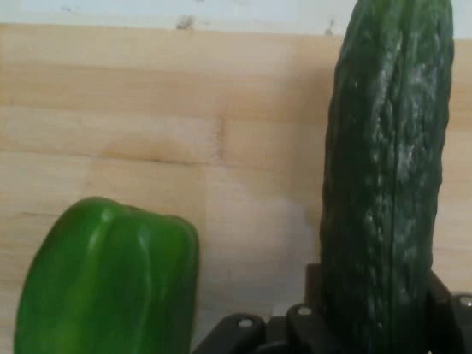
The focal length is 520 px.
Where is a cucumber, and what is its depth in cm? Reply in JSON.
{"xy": [388, 188], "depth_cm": 14.5}
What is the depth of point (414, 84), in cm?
14.3
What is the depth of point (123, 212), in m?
0.212
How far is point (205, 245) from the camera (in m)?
0.259
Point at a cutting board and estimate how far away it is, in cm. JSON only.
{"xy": [170, 129], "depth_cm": 26.6}
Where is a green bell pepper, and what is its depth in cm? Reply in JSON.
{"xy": [106, 298], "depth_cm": 20.0}
